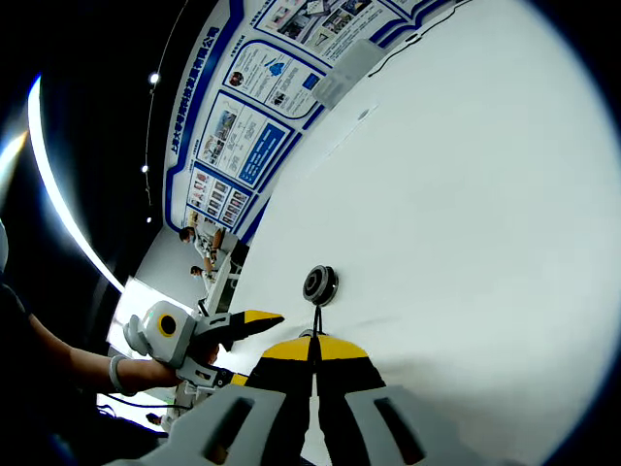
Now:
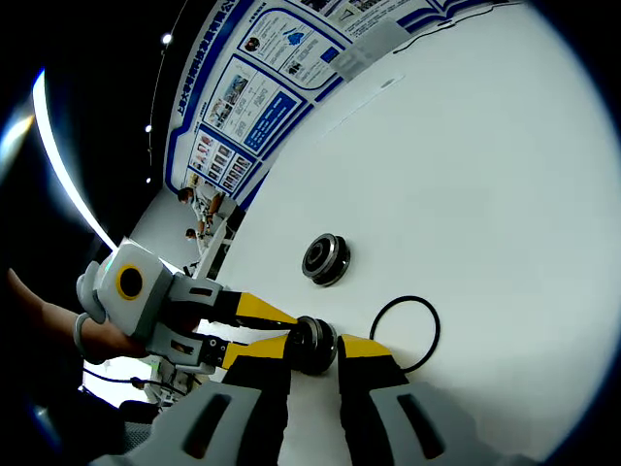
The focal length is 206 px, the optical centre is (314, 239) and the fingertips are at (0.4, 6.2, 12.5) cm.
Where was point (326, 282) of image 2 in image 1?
[322, 302]
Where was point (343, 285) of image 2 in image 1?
[335, 304]
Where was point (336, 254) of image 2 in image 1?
[326, 281]
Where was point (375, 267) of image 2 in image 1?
[365, 284]
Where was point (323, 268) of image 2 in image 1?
[318, 292]
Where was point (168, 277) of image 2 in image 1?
[193, 320]
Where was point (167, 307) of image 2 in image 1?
[194, 339]
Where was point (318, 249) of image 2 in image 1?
[313, 279]
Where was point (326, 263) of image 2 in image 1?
[320, 289]
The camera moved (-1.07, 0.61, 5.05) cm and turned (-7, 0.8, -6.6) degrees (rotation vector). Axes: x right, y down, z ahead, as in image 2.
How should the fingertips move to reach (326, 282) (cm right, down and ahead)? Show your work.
Same point in image 1: (322, 302)
Lens distortion: small
With the camera's turn undone = (322, 302) rotated by (7, -0.8, 6.6) degrees = (313, 276)
Parallax in x = 313 - 326 = -13 px
Pixels from centre = 313 - 314 = -1 px
Depth = (focal length × move right - pixels from centre × move ahead) / parallax = (206 × (-1.07) - (-1) × 5.05) / (-13) = (-220.42 - (-5.05)) / (-13) = -215.37 / (-13) = 16.6 cm
Right of the camera = (x - centre x) × depth / focal length = (326 - 314) × 16.6 / 206 = 1.0 cm
Down from the camera = (y - centre y) × depth / focal length = (282 - 239) × 16.6 / 206 = 3.5 cm
From the fingertips = (right, down, depth) - fingertips = (1.0, 3.5, 16.6) - (0.4, 6.2, 12.5) = (0.6, -2.7, 4.1) cm
Between the fingers? no
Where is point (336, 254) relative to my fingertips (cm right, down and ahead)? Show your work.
Same point in image 1: (326, 281)
Lens distortion: small
With the camera's turn undone = (326, 281) rotated by (7, -0.8, 6.6) degrees = (320, 256)
Parallax in x = 320 - 336 = -16 px
Pixels from centre = 320 - 314 = 6 px
Depth = (focal length × move right - pixels from centre × move ahead) / parallax = (206 × (-1.07) - 6 × 5.05) / (-16) = (-220.42 - 30.3) / (-16) = -250.72 / (-16) = 15.7 cm
Right of the camera = (x - centre x) × depth / focal length = (336 - 314) × 15.7 / 206 = 1.7 cm
Down from the camera = (y - centre y) × depth / focal length = (254 - 239) × 15.7 / 206 = 1.1 cm
From the fingertips = (right, down, depth) - fingertips = (1.7, 1.1, 15.7) - (0.4, 6.2, 12.5) = (1.3, -5.1, 3.2) cm
Between the fingers? no
